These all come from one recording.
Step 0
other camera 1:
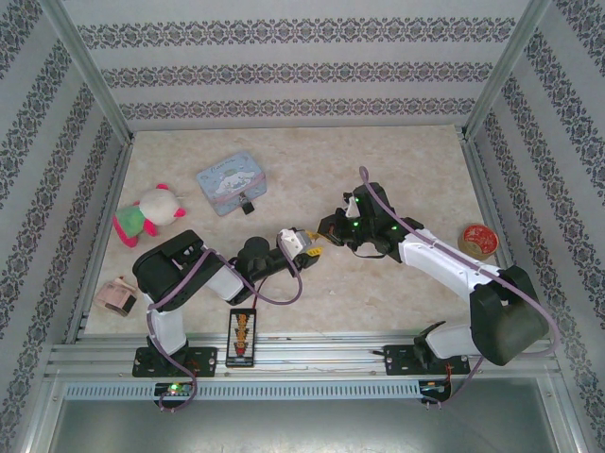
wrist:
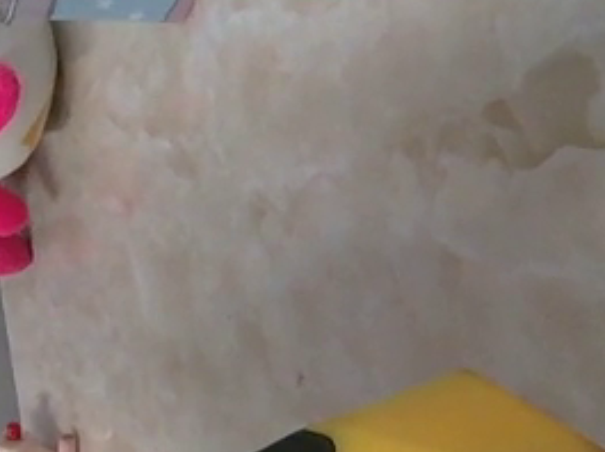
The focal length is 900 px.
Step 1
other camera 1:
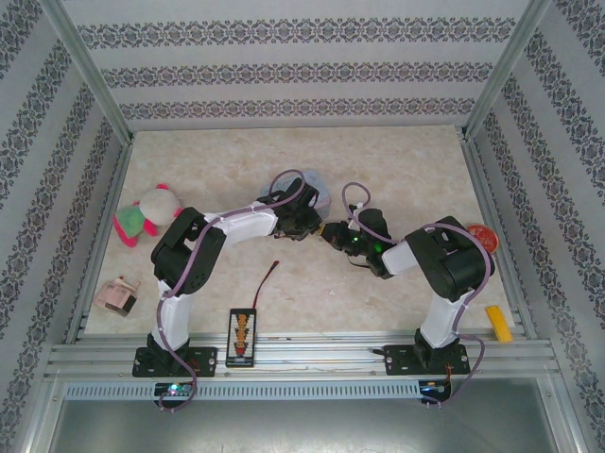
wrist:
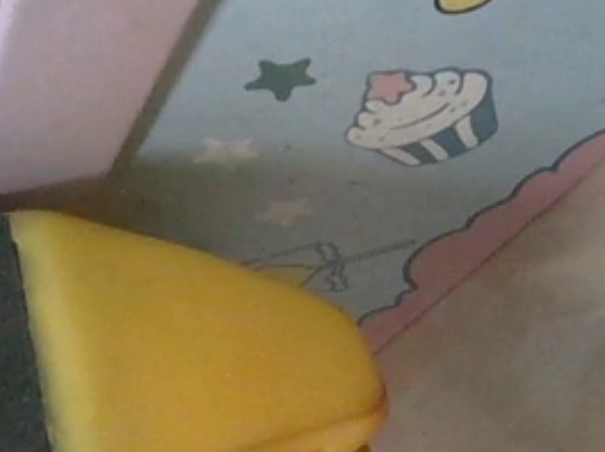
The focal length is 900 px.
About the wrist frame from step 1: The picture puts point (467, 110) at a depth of 10 centimeters.
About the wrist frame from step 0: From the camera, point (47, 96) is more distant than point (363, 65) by 20 centimeters.
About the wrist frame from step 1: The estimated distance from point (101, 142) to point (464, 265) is 6 centimeters.
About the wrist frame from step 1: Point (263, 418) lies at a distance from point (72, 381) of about 2 centimeters.
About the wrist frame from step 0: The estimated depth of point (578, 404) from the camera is 23 centimeters.
